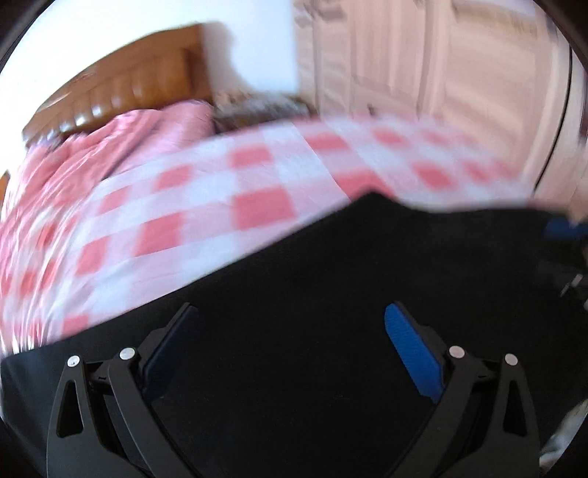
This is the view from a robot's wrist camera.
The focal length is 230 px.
1. For this image, determine the depth of the point at <227, 115>. Round it.
around 43in
2. Calculate the distance from the bed at <206, 191> to the point at <227, 115>. Round it.
around 44in
3. If I drew a straight line from the point at <242, 424> to the pants at <330, 276>, how long would it be? Round it.
around 5in
4. Check if the pants at <330, 276> is closer to camera than the bed at <206, 191>. Answer yes or no.
yes
5. Find the depth of the point at <374, 104>. Round it.
around 28in
6. How far does the point at <242, 424> lie from the point of view of this shot? Round it.
around 4in
